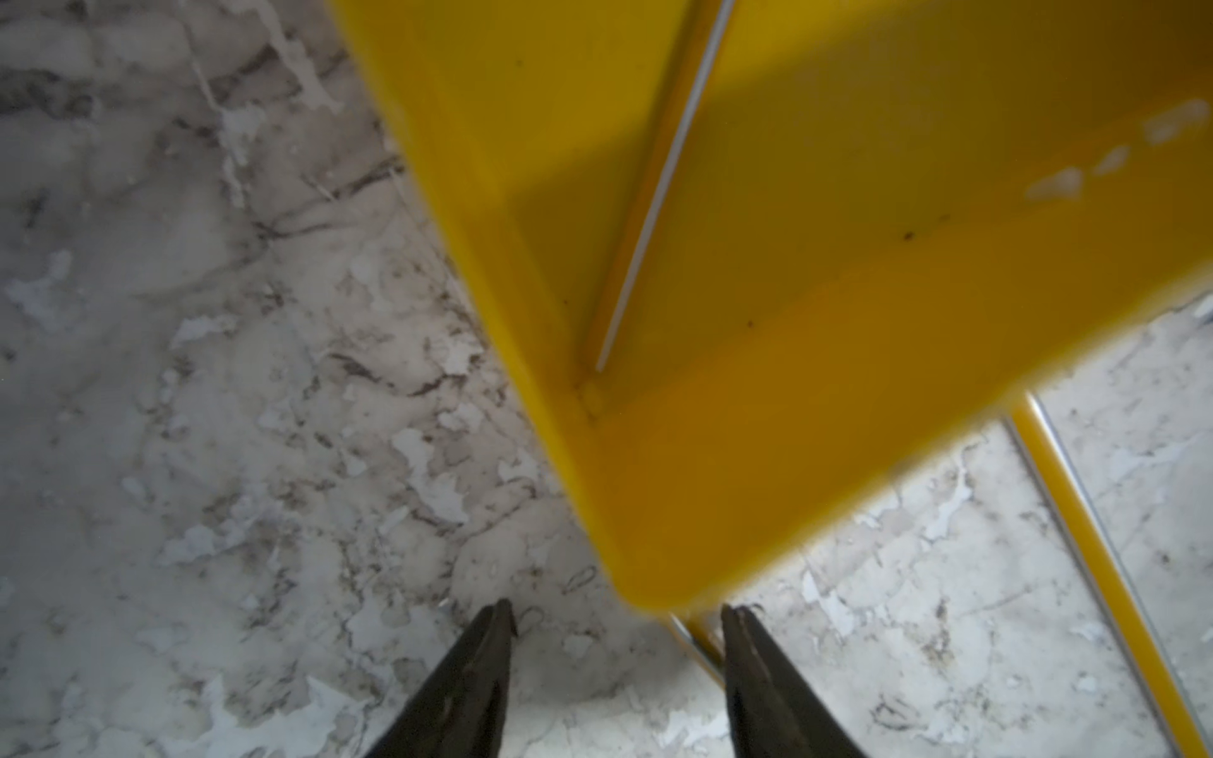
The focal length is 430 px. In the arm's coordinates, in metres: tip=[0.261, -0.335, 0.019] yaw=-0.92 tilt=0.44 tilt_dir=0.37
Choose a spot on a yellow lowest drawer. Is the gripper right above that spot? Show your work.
Yellow lowest drawer: at (941, 193)
Going straight down, the gripper lands at: (609, 614)
Error right in the image ≈ 0.075 m
Error up in the image ≈ 0.091 m
Image right, in the arm's axes = (cos(yaw), sin(yaw)) = (cos(-0.92), sin(-0.92)) = (0.606, -0.796)
Image up, in the arm's axes = (-sin(yaw), cos(yaw)) = (0.796, 0.606)
Move = error right × image right + error up × image up = 0.075 × (0.606, -0.796) + 0.091 × (0.796, 0.606) = (0.118, -0.005) m
New position = tip + move = (0.261, -0.335) + (0.118, -0.005) = (0.379, -0.340) m
Distance to move = √(0.118² + (-0.005)²) = 0.118 m
Lined up (within 0.02 m)? 0.118 ≥ 0.02, so no
